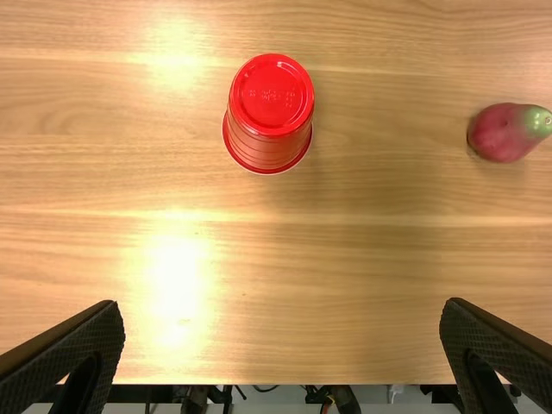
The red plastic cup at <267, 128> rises 11.2 cm from the table.
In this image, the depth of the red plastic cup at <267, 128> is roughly 24.8 cm.
